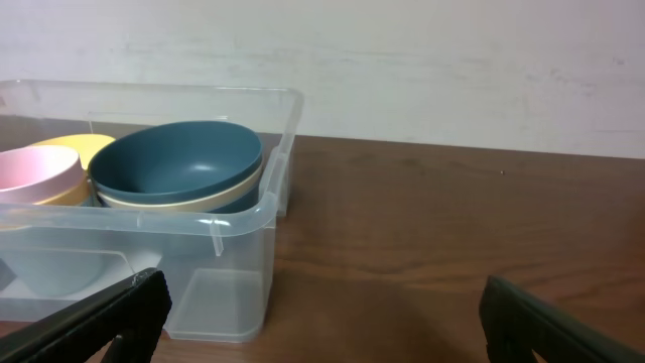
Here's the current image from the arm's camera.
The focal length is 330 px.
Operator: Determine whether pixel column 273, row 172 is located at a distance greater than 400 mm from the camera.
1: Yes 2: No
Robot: 2: No
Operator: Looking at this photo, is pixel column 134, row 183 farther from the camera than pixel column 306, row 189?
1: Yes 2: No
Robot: 2: No
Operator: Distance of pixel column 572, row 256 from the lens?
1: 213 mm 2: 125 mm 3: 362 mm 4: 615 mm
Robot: 3: 362 mm
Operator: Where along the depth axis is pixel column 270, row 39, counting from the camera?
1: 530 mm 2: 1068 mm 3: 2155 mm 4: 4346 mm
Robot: 1: 530 mm
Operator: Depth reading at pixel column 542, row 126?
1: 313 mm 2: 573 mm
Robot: 2: 573 mm
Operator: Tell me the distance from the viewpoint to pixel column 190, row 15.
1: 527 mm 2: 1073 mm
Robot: 1: 527 mm
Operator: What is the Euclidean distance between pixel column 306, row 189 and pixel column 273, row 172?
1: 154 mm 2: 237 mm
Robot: 2: 237 mm
